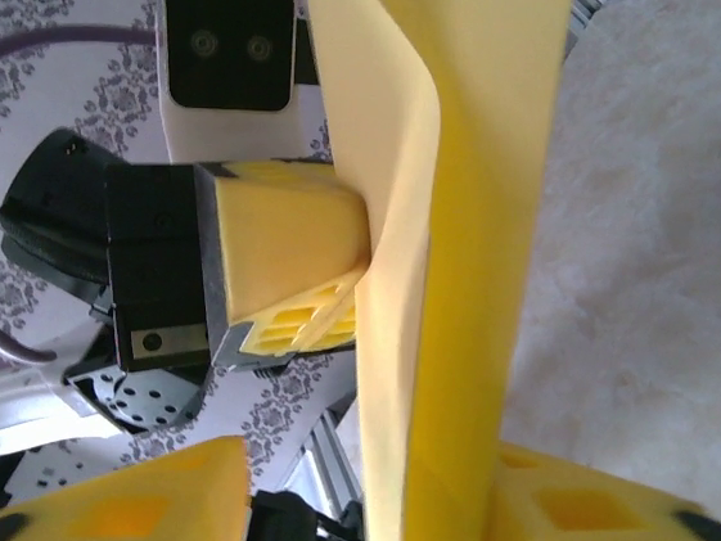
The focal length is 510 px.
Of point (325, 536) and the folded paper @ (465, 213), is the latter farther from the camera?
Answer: No
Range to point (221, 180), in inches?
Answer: 4 inches
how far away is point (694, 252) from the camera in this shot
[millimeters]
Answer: 386 millimeters
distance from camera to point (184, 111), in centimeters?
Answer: 16 centimeters
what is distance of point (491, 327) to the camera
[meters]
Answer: 0.07 meters
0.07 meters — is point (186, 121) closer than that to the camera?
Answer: No
